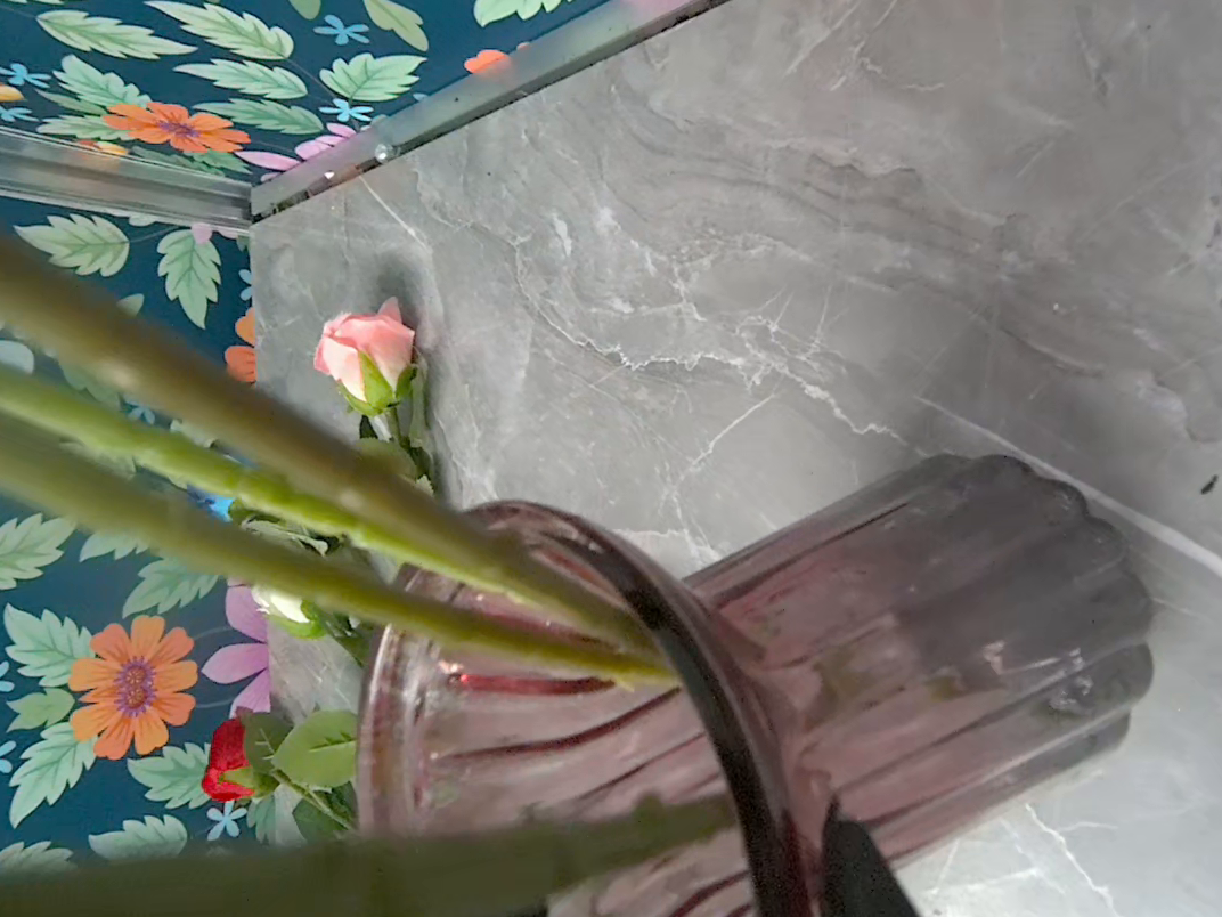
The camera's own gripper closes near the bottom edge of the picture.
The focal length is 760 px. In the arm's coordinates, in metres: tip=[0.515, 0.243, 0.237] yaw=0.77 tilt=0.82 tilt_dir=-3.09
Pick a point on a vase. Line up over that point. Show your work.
Vase: pixel (714, 711)
Spot straight below the gripper: (1061, 609)
Error right in the image ≈ 0.002 m
Error up in the image ≈ 0.016 m, after correcting for the viewing angle (in raw pixels, the point is below the landing spot)
Image right, in the arm's axes = (cos(yaw), sin(yaw)) = (cos(0.77), sin(0.77)) = (0.718, 0.696)
Image up, in the arm's axes = (-sin(yaw), cos(yaw)) = (-0.696, 0.718)
Move = error right × image right + error up × image up = 0.002 × (0.718, 0.696) + 0.016 × (-0.696, 0.718) = (-0.010, 0.013) m
New position = tip + move = (0.515, 0.243) + (-0.010, 0.013) = (0.505, 0.256) m
Length of the move = √((-0.010)² + 0.013²) = 0.016 m
Lined up already (within 0.02 m)? 0.016 < 0.02, so yes
